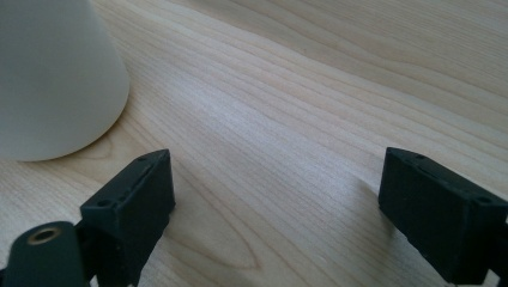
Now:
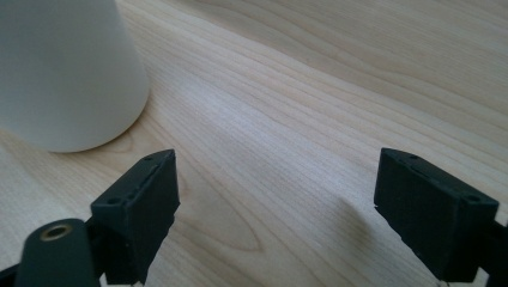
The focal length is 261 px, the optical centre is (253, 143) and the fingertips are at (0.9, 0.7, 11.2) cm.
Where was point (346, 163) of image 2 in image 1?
[351, 164]
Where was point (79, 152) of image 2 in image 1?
[52, 160]
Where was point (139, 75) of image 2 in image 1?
[117, 72]
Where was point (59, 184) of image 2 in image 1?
[28, 198]
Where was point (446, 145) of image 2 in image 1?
[460, 141]
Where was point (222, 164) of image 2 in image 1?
[212, 169]
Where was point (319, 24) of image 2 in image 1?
[316, 11]
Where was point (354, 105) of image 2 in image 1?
[357, 99]
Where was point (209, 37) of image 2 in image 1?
[196, 28]
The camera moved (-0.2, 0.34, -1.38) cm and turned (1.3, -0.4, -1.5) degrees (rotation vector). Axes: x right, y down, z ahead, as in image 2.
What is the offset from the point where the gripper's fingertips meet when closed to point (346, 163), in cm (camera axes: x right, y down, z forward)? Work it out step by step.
Same point in image 1: (351, 164)
Lens distortion: small
Without the rotation = (351, 164) rotated by (-1.3, 0.4, 1.5) degrees = (353, 173)
Disparity in y = 173 − 163 = 10 px
Pixels from centre = 173 − 143 = 30 px
Depth = (focal length × move down − pixels from centre × move ahead) / disparity = (261 × 0.34 − 30 × (-1.38)) / 10 = (88.74 − (-41.4)) / 10 = 130.14 / 10 = 13.0 cm
Right of the camera = (x − centre x) × depth / focal length = (346 − 253) × 13.0 / 261 = 4.6 cm
Down from the camera = (y − centre y) × depth / focal length = (163 − 143) × 13.0 / 261 = 1.0 cm
Offset = (right, down, depth) − fingertips = (4.6, 1.0, 13.0) − (0.9, 0.7, 11.2) = (3.7, 0.3, 1.8) cm
Between the fingers? no
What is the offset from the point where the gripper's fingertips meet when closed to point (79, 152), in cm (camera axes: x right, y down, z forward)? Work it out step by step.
Same point in image 1: (52, 160)
Lens distortion: small
Without the rotation = (52, 160) rotated by (-1.3, 0.4, 1.5) degrees = (54, 161)
Disparity in x = 54 − 79 = -25 px
Pixels from centre = 54 − 253 = -199 px
Depth = (focal length × move right − pixels from centre × move ahead) / disparity = (261 × (-0.2) − (-199) × (-1.38)) / (-25) = (-52.2 − 274.62) / (-25) = -326.82 / (-25) = 13.1 cm
Right of the camera = (x − centre x) × depth / focal length = (79 − 253) × 13.1 / 261 = -8.7 cm
Down from the camera = (y − centre y) × depth / focal length = (152 − 143) × 13.1 / 261 = 0.5 cm
Offset = (right, down, depth) − fingertips = (-8.7, 0.5, 13.1) − (0.9, 0.7, 11.2) = (-9.6, -0.2, 1.9) cm
Between the fingers? no
